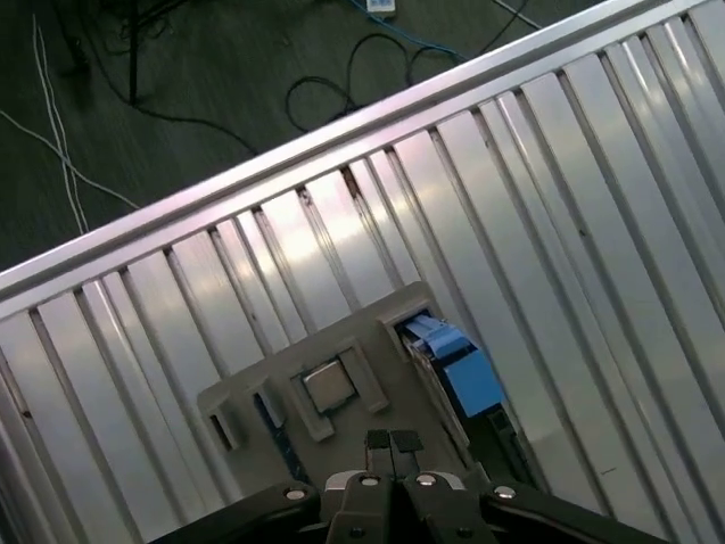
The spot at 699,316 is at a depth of 38 cm.
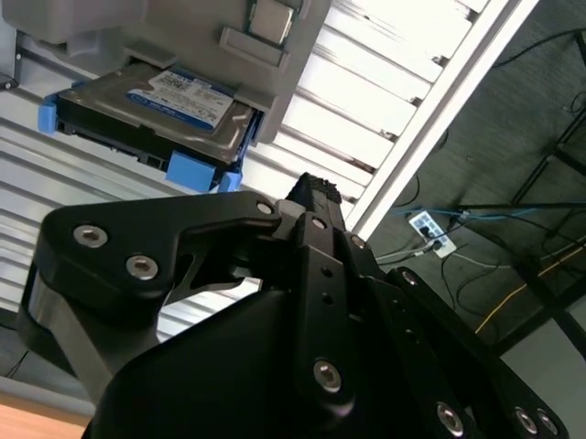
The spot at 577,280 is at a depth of 145 cm.
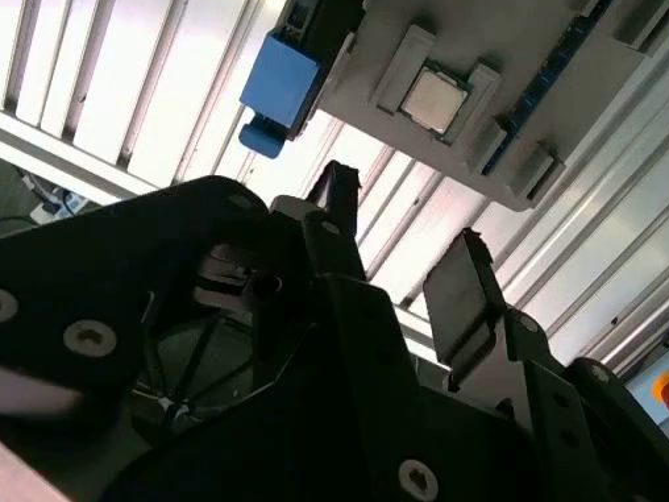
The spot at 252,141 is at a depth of 20 cm.
